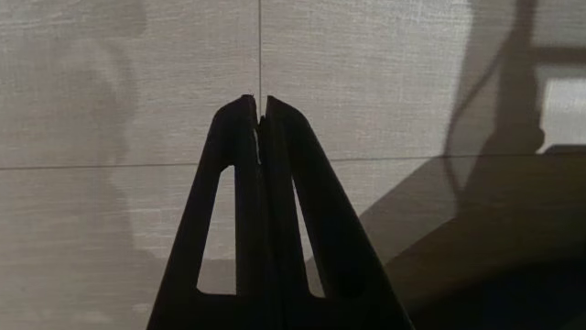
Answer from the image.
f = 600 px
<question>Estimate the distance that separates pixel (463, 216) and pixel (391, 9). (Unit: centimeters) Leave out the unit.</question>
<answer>18.3</answer>
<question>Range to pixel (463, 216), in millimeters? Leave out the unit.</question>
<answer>508</answer>
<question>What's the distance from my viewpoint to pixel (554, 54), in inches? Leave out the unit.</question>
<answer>18.0</answer>
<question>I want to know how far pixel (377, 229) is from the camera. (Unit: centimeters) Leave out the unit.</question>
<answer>50.4</answer>
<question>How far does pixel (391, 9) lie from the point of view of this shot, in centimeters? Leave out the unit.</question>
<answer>42.9</answer>
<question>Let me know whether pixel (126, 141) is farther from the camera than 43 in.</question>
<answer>No.</answer>
